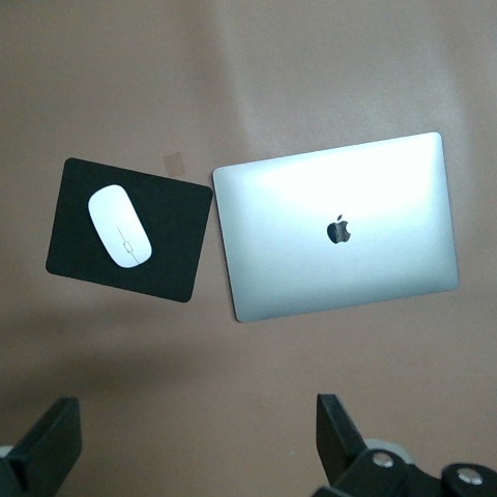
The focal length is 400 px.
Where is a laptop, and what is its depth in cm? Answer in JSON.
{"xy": [333, 228], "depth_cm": 53.2}
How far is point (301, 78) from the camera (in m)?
0.524
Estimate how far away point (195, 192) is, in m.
0.538
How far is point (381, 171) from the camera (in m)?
0.525
